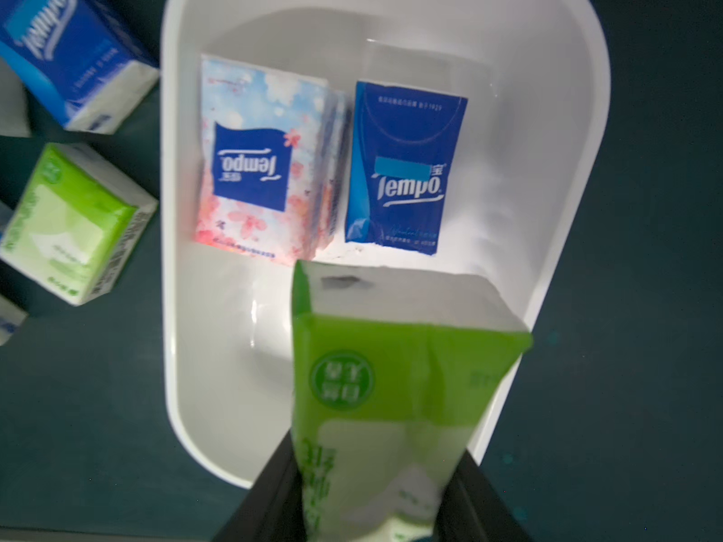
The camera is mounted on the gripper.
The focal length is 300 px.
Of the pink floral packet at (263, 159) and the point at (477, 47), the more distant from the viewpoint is the point at (477, 47).
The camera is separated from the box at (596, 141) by 4.5 in.
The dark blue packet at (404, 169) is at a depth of 5.5 in.
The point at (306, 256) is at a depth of 5.8 in.
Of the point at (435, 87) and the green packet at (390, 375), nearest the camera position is the green packet at (390, 375).
